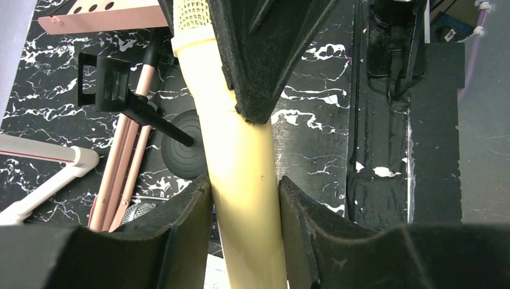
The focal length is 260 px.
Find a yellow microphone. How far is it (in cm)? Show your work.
Location: (238, 139)
Edge pixels: (204, 150), (272, 133)
Span in pixels = sqrt((272 - 204)^2 + (150 - 133)^2) = 70 px
Actual span: about 3.2 cm
Distance from the camera = focal length * actual span / span in pixels = 260 * 3.2 / 70 = 11.9 cm
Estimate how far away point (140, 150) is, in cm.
42.4
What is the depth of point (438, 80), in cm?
33.6
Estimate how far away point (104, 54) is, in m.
0.51
